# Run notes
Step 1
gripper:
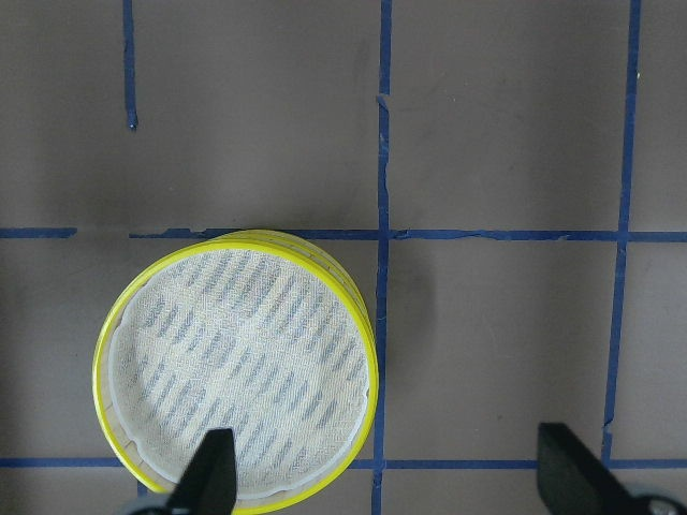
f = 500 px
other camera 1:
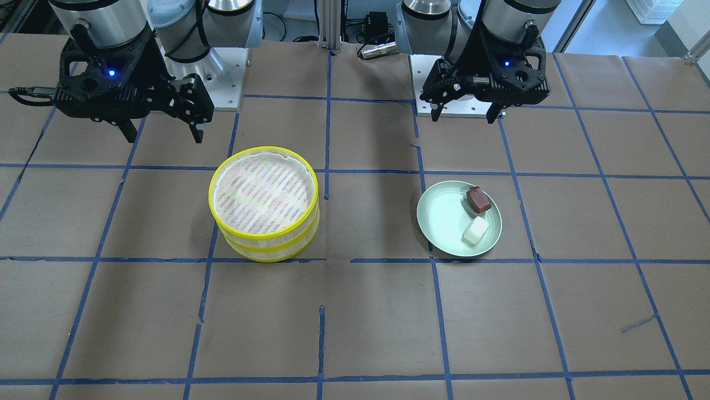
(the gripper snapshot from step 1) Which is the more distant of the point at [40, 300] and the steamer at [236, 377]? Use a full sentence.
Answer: Of the point at [40, 300] and the steamer at [236, 377], the one with the larger depth is the point at [40, 300].
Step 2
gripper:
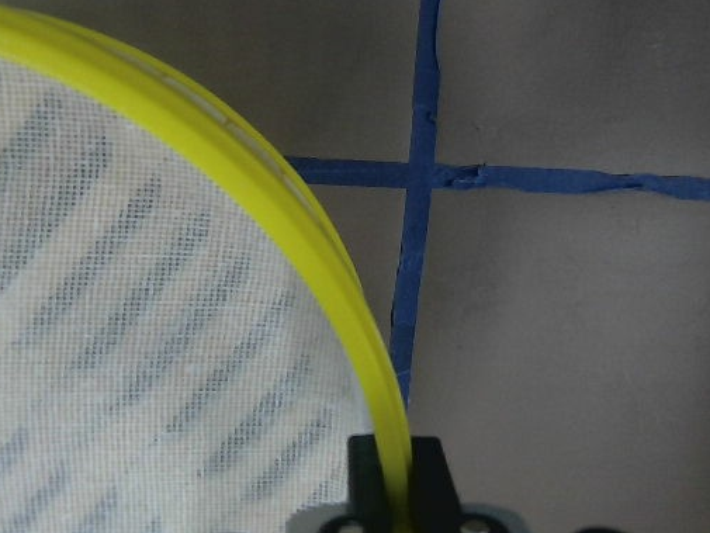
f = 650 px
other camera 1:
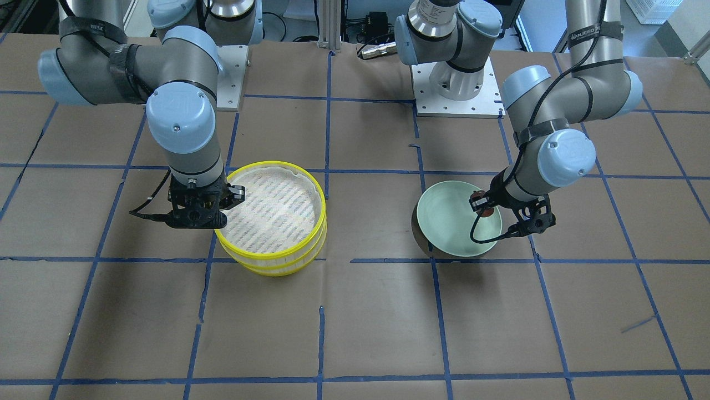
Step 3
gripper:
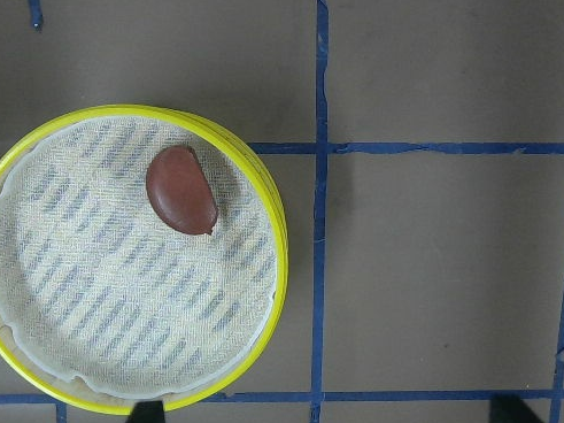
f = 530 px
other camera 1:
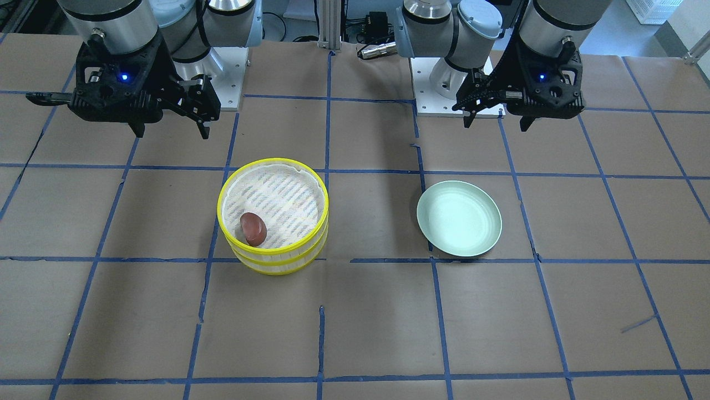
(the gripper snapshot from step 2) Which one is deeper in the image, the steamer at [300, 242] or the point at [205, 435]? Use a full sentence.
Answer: Ranking the point at [205, 435] and the steamer at [300, 242] by depth, the farther comes out as the point at [205, 435].
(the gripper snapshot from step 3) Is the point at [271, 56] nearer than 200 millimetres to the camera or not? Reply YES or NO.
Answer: NO
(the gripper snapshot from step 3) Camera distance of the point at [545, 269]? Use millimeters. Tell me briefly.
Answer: The point at [545, 269] sits 497 millimetres from the camera.
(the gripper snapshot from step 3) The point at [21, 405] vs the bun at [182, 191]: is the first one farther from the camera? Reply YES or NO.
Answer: YES
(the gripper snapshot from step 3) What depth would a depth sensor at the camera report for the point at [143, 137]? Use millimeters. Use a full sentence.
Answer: The z-distance from the camera to the point at [143, 137] is 379 millimetres.
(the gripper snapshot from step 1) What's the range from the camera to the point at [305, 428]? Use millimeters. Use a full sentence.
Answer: The camera is separated from the point at [305, 428] by 420 millimetres.
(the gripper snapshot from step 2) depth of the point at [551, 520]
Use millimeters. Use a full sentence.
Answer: The photo places the point at [551, 520] at a depth of 309 millimetres.
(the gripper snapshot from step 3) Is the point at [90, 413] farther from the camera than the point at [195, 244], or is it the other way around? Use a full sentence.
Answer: Of the two, the point at [90, 413] and the point at [195, 244], the farther is the point at [90, 413].
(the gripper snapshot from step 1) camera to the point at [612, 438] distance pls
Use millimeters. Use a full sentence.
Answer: The range from the camera to the point at [612, 438] is 517 millimetres.
